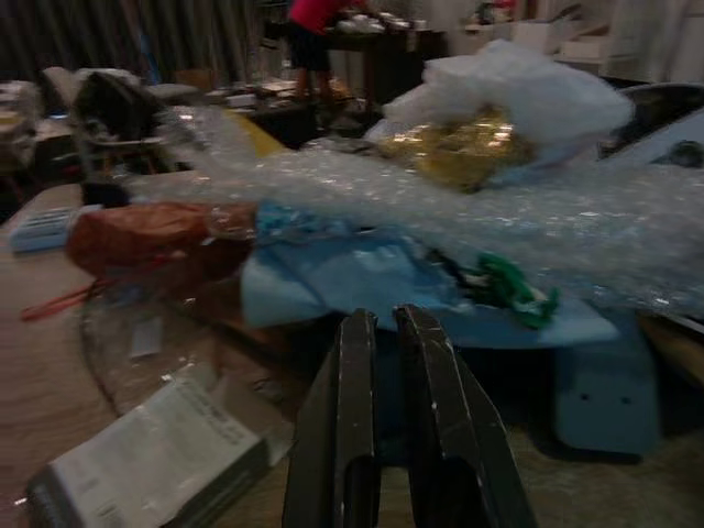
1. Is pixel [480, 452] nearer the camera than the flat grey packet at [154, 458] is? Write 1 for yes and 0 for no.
1
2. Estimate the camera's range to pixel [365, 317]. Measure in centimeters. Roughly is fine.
Approximately 10 cm.
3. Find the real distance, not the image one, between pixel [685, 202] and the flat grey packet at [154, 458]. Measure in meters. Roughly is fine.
Approximately 0.31 m.
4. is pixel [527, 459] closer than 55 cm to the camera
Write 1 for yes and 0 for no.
1
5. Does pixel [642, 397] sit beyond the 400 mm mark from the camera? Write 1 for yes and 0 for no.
0
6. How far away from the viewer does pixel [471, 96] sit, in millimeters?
Approximately 291 mm.
